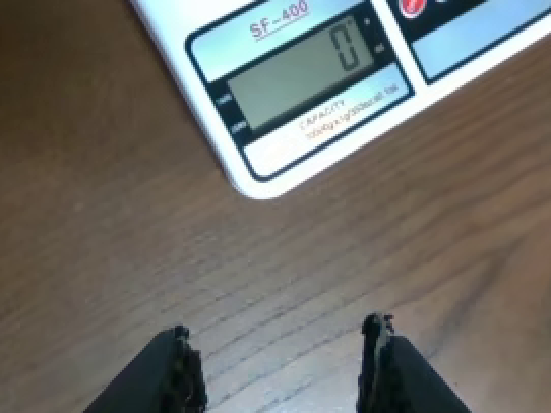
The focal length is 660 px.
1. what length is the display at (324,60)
Somewhere around 0.050 metres.
